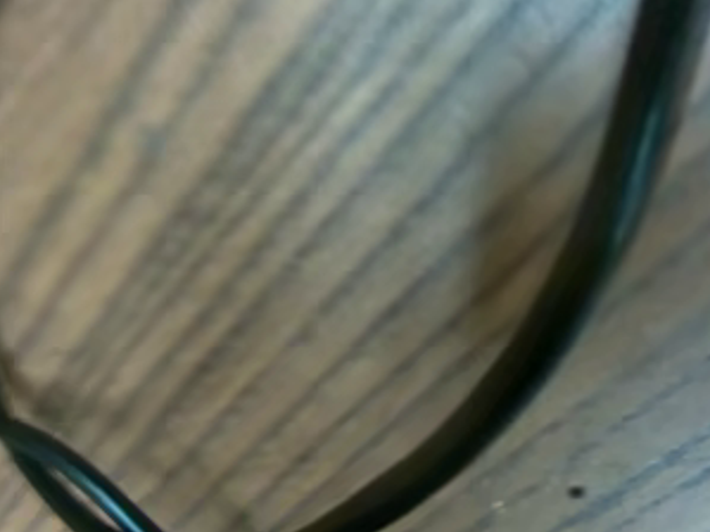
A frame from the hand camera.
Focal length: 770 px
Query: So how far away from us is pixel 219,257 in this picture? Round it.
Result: 13 cm
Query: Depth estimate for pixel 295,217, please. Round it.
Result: 13 cm
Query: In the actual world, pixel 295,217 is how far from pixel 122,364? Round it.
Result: 5 cm
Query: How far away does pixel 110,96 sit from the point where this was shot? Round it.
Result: 14 cm
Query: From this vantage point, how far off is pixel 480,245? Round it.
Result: 12 cm
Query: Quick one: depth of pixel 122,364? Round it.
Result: 14 cm
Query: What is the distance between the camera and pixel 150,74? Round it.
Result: 13 cm
